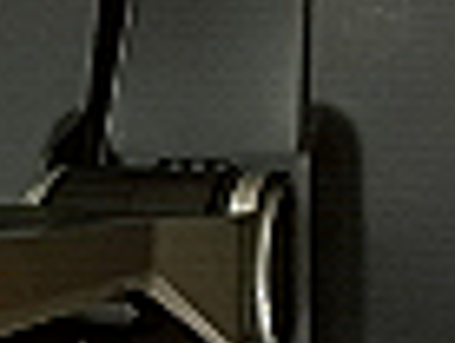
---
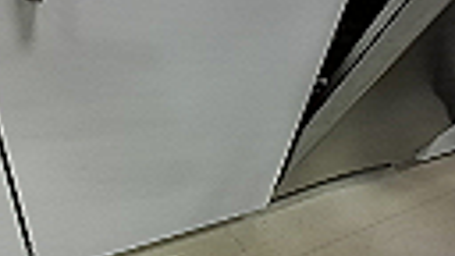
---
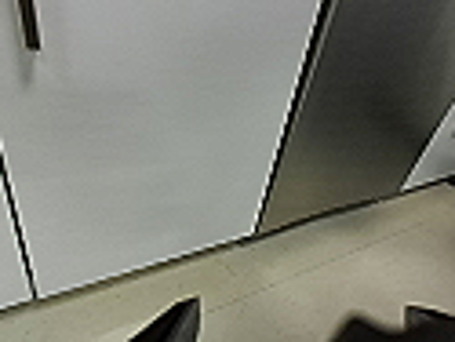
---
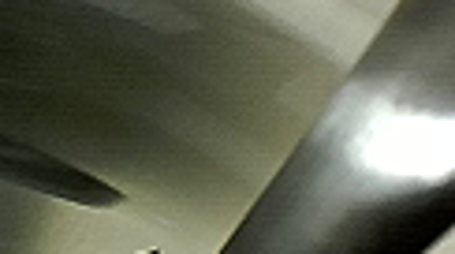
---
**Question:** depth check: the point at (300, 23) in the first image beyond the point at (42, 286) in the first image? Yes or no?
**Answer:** Yes

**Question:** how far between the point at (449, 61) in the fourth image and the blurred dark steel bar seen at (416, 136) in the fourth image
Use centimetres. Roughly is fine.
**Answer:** 2

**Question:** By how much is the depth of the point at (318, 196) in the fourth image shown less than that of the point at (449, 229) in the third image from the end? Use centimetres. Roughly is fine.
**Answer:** 87

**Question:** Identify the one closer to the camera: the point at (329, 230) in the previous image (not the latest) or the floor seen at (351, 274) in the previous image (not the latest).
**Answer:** floor seen at (351, 274) in the previous image (not the latest)

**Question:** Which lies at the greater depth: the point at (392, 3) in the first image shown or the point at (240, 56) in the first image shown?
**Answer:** point at (240, 56) in the first image shown

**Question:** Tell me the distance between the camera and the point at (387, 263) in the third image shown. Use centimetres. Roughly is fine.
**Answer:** 97

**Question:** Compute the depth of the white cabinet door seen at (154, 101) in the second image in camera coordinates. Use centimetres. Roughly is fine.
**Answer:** 43

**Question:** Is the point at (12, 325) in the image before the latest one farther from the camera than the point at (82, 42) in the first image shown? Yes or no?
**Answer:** Yes

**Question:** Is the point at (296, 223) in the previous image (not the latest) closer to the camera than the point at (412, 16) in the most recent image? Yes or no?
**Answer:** No

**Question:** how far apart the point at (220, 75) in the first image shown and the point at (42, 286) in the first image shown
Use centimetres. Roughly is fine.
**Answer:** 32

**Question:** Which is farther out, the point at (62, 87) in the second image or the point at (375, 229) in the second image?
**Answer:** point at (375, 229) in the second image

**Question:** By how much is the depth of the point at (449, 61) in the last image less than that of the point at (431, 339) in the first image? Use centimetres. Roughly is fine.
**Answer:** 30

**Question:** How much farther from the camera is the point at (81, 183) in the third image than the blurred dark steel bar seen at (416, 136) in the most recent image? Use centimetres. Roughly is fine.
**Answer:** 45

